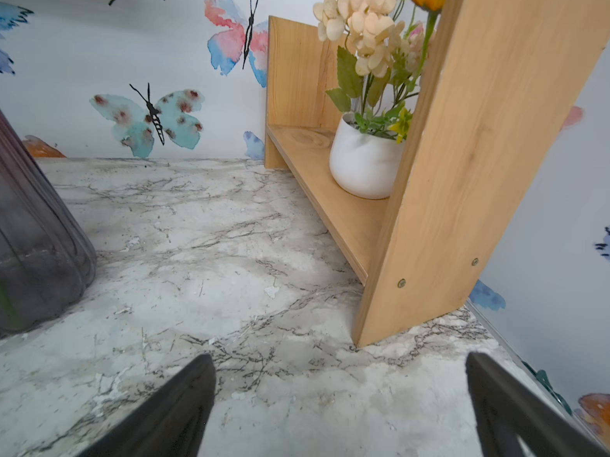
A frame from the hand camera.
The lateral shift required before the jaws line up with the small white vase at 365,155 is 3.0cm to the right.
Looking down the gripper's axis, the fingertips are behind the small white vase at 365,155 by 21.4cm.
